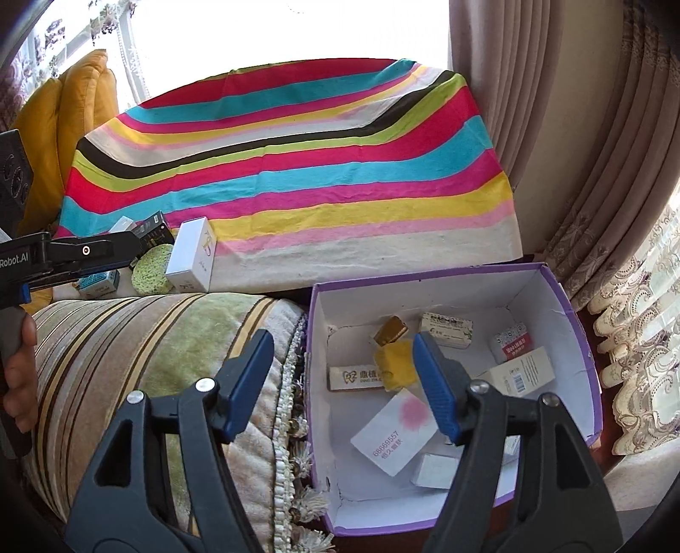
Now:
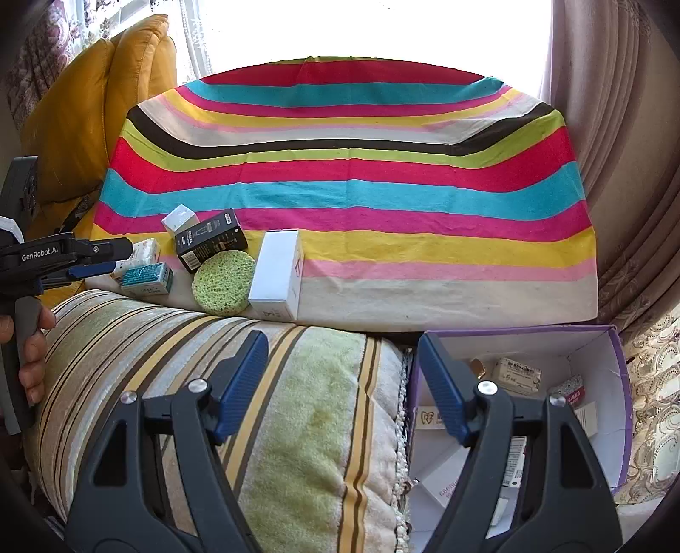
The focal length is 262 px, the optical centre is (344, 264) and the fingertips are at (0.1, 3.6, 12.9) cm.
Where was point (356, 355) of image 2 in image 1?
[245, 307]
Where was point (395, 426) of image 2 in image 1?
[281, 367]
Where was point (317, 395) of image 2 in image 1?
[200, 332]
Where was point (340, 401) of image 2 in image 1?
[219, 337]
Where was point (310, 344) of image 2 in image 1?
[206, 300]
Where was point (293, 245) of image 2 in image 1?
[200, 228]
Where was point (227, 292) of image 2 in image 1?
[156, 277]
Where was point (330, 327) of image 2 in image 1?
[234, 292]
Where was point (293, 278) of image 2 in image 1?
[201, 255]
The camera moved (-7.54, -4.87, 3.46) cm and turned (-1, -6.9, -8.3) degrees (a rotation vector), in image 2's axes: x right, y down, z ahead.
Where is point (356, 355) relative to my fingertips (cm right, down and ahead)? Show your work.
Match in image 1: (245, 307)
Lens distortion: too large to triangulate
Depth by eye ≈ 19.9 cm
Right of the camera ≈ 1.0 cm
Down from the camera ≈ 7.2 cm
From the fingertips = (right, down, depth) − fingertips = (1.0, 7.2, 19.9) − (0.1, 3.6, 12.9) = (0.9, 3.6, 7.0) cm
Is that point where the fingertips would close? no
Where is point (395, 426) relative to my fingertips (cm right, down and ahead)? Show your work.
Match in image 1: (281, 367)
Lens distortion: too large to triangulate
Depth by eye ≈ 16.3 cm
Right of the camera ≈ 3.7 cm
Down from the camera ≈ 11.9 cm
From the fingertips = (right, down, depth) − fingertips = (3.7, 11.9, 16.3) − (0.1, 3.6, 12.9) = (3.6, 8.3, 3.4) cm
Is that point where the fingertips would close? no
